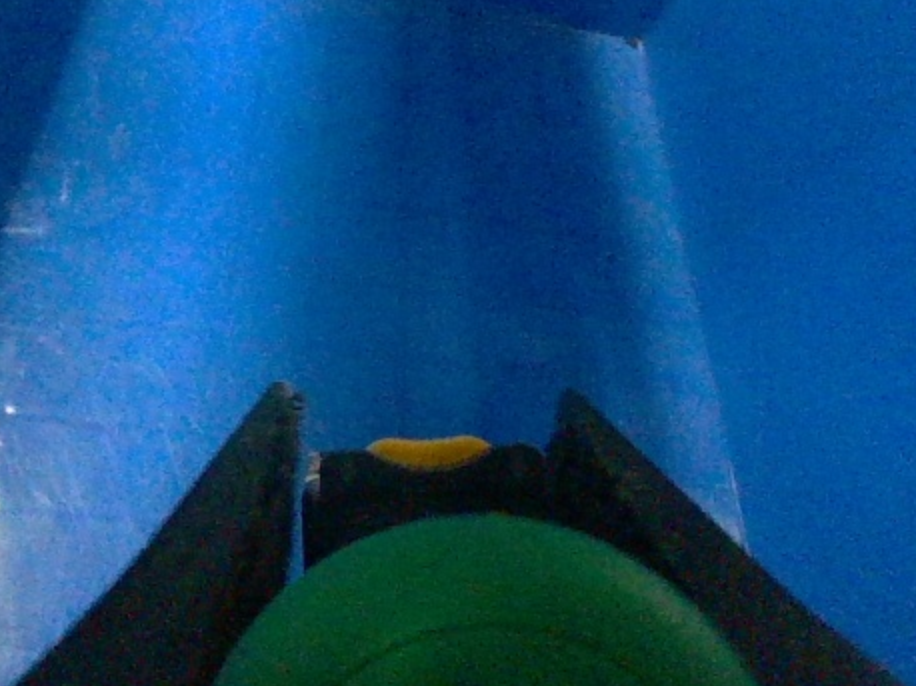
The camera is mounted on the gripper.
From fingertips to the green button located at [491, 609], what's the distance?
around 0.041 m

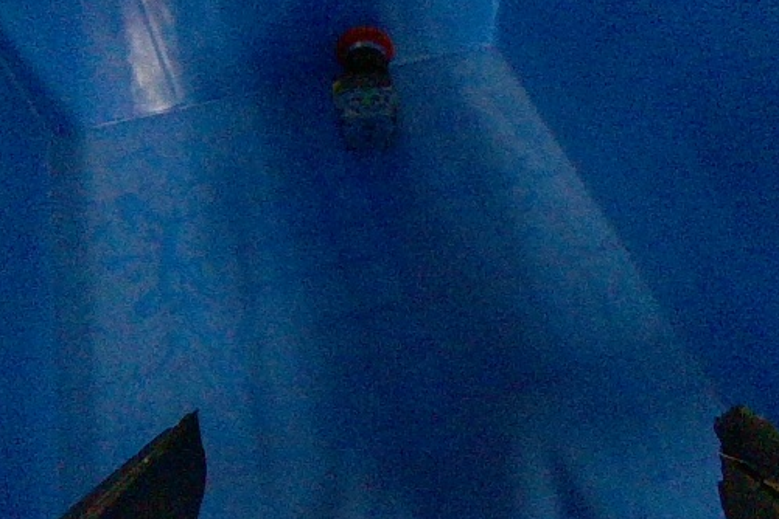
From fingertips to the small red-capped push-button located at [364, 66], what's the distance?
around 0.360 m

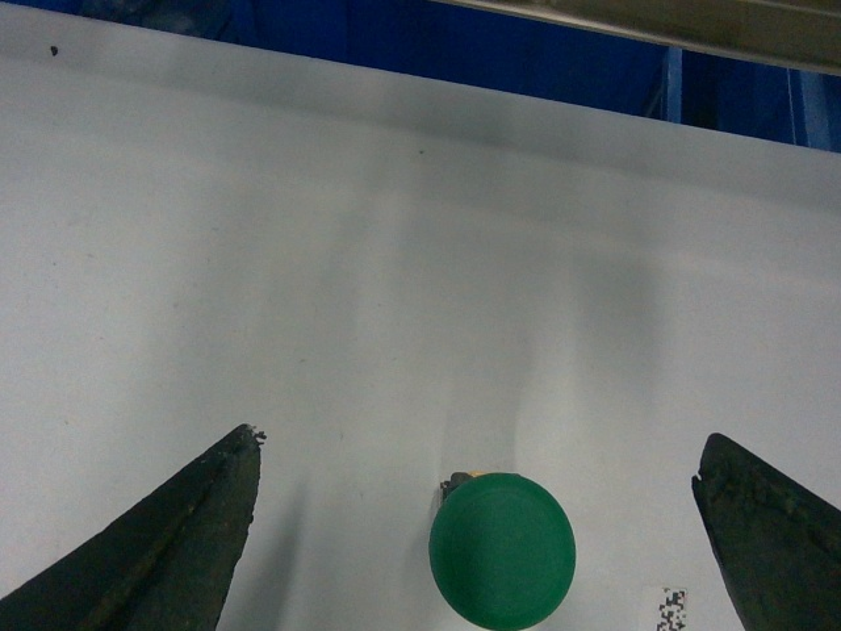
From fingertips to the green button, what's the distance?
around 0.048 m

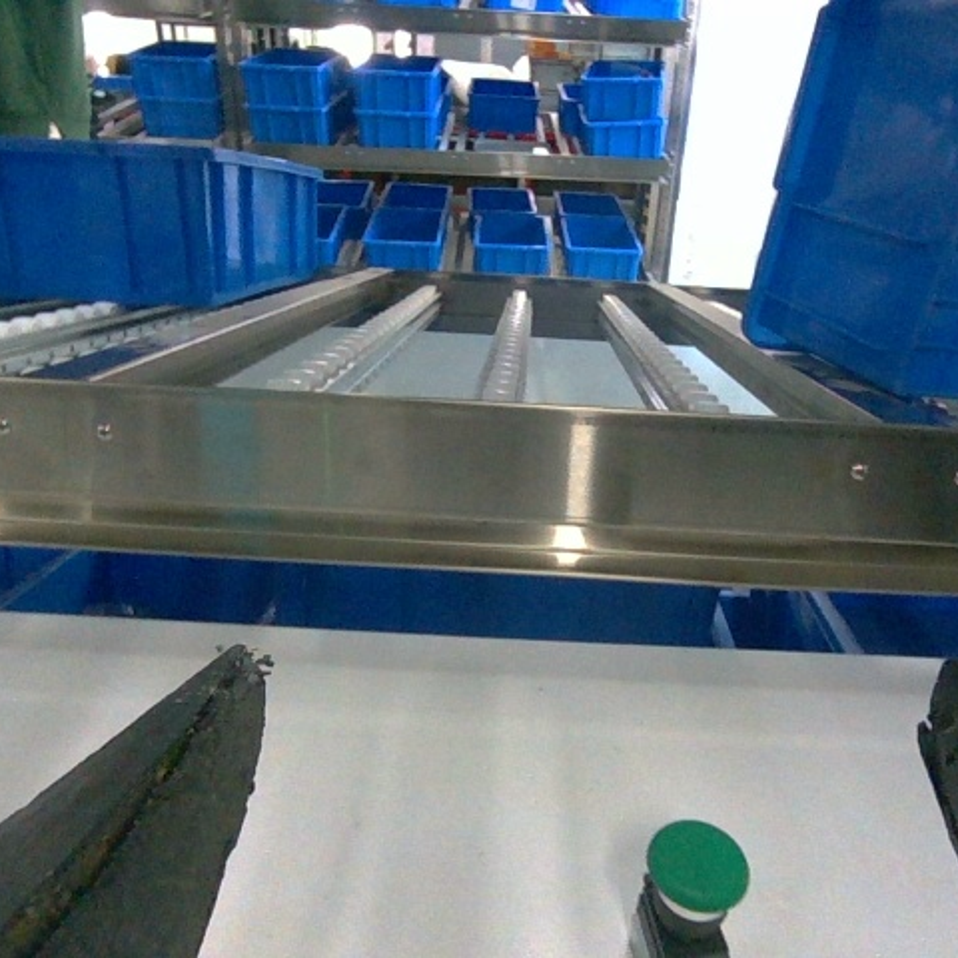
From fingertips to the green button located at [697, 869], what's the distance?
around 0.233 m

